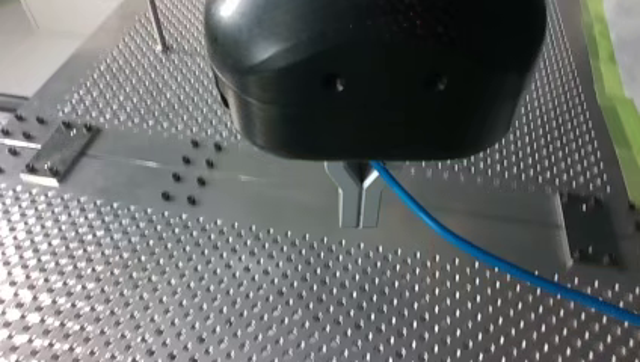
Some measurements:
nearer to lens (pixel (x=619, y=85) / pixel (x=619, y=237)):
Pixel (x=619, y=237)
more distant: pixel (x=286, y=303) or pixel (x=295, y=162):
Pixel (x=295, y=162)
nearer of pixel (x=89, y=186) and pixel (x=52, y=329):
Pixel (x=52, y=329)
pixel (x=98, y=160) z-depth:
56.1cm
